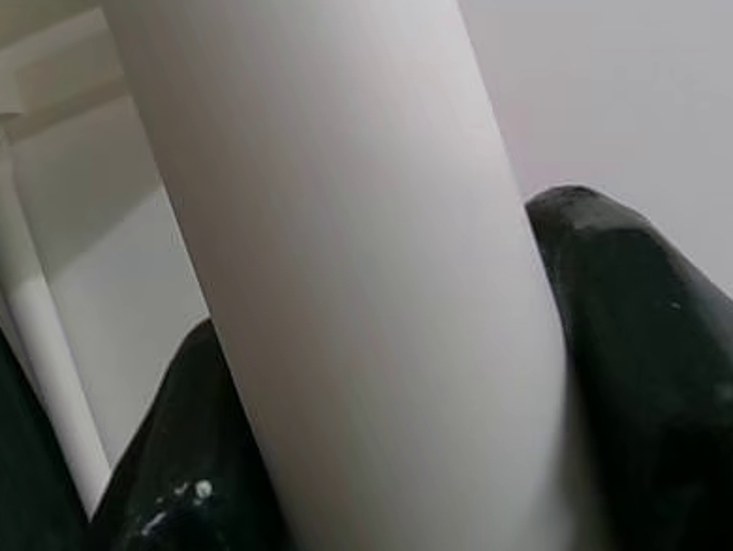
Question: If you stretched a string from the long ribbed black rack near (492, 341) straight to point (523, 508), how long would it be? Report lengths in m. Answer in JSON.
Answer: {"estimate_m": null}

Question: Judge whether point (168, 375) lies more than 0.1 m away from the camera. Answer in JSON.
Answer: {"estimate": false}

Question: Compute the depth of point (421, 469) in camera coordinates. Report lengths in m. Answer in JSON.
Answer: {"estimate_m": 0.063}

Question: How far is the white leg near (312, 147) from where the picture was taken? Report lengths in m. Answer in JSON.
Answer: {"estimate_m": 0.060}

